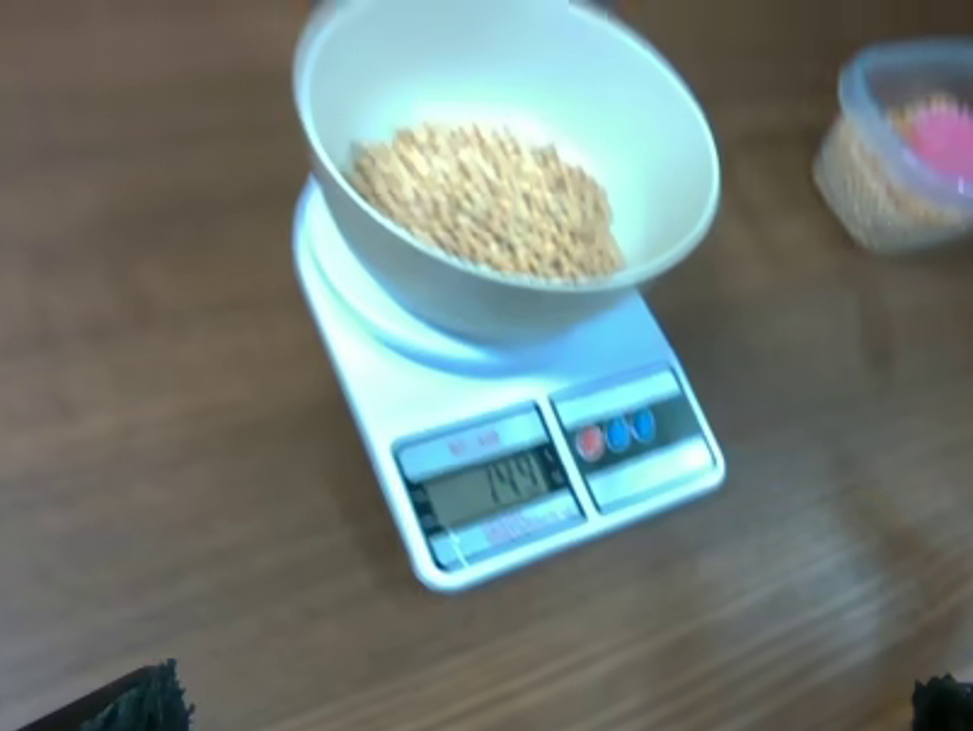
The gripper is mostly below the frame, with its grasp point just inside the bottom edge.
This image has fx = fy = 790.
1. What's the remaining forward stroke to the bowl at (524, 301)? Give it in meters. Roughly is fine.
0.20
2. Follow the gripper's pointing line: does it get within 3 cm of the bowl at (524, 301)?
Yes
